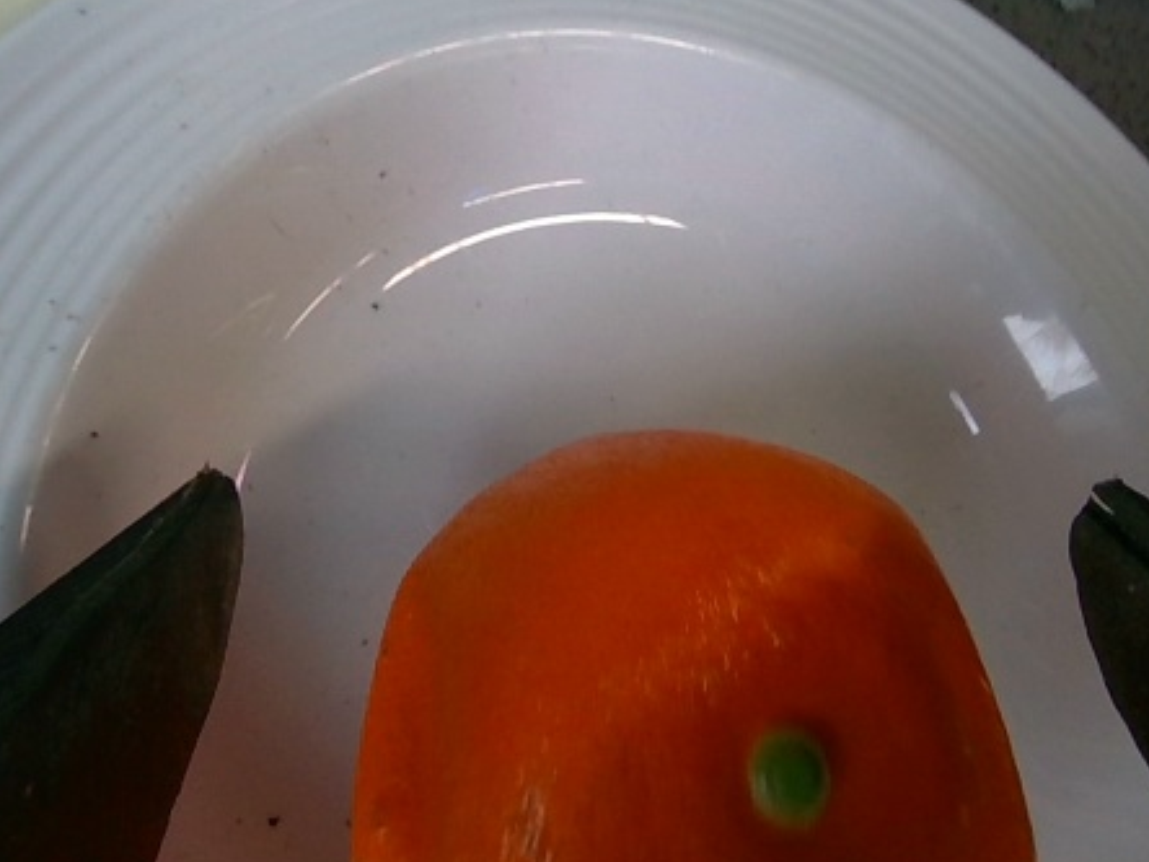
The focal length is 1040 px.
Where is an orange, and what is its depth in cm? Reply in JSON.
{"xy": [679, 666], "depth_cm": 8.3}
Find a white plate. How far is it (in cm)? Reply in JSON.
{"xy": [410, 179], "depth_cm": 15.1}
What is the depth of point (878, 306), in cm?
16.7
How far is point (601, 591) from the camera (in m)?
0.088
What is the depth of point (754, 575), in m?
0.088
